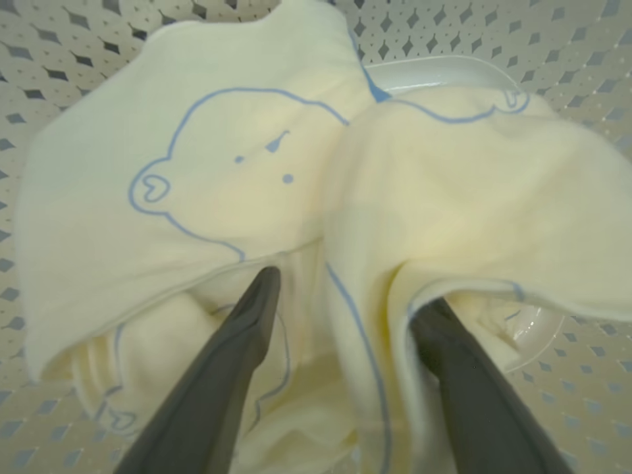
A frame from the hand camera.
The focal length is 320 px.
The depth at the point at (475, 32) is 118 millimetres.
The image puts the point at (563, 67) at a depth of 110 millimetres.
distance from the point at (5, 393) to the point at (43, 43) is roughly 127 millimetres
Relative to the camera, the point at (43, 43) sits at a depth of 107 millimetres.
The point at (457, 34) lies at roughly 120 millimetres from the camera.
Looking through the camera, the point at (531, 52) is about 115 millimetres away.
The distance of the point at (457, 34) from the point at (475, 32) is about 7 millimetres.
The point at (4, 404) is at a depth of 125 millimetres.
